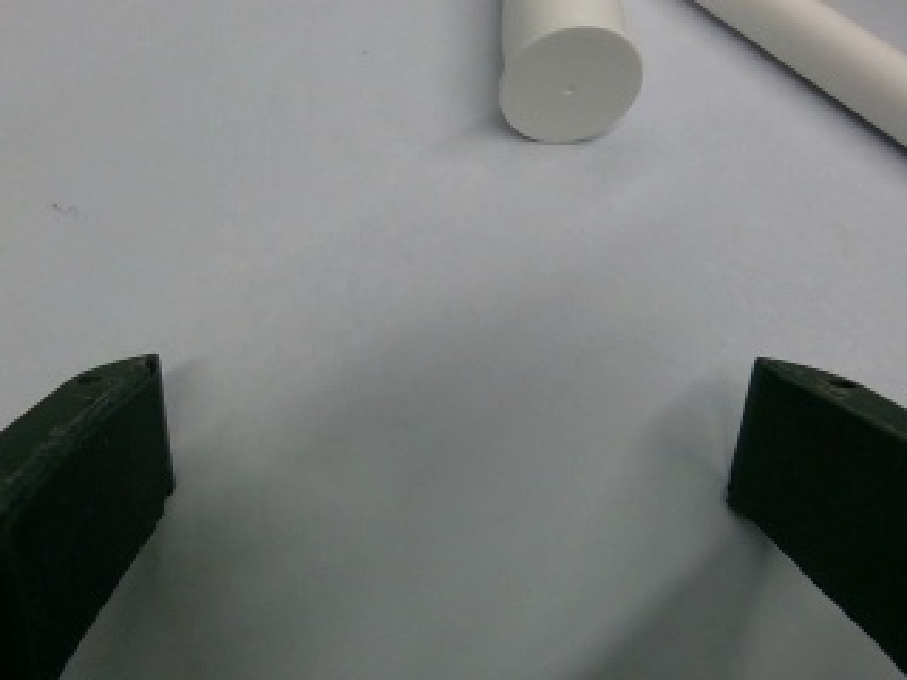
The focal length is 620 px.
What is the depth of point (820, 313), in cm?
11.0
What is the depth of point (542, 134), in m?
0.127
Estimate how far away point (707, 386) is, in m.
0.104
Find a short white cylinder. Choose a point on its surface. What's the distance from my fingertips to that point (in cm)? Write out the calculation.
Where the fingertips would meet: at (452, 375), depth ≈ 11.2 cm
Short white cylinder: at (573, 63), depth ≈ 11.3 cm
Ahead = object depth − fingertip depth = 11.3 − 11.2 = 0.1 cm
Right of the fingertips ≈ 2.3 cm
Down from the fingertips ≈ -5.8 cm
Distance = √(ahead² + right² + down²) = √(0.1² + 2.3² + (-5.8)²) = 6.2 cm
